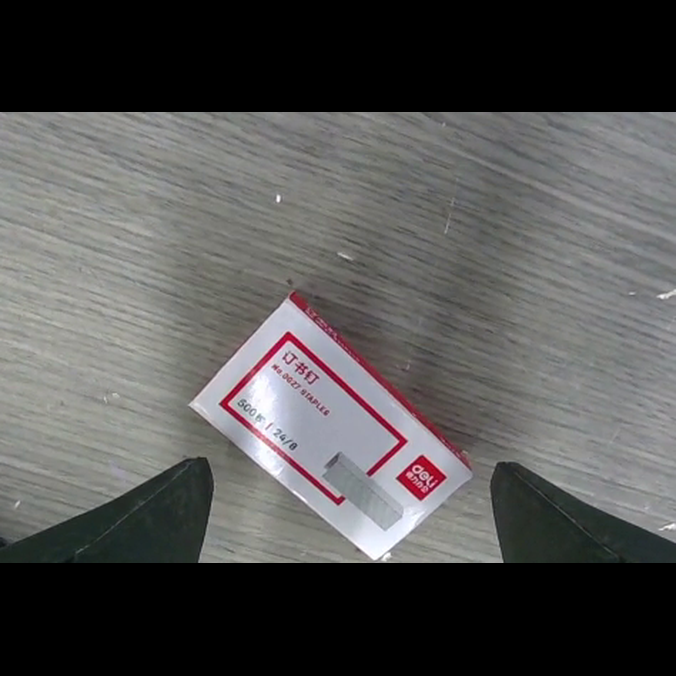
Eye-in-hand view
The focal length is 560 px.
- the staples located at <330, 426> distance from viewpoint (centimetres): 14.8
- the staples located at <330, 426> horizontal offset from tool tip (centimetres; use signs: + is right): -0.5
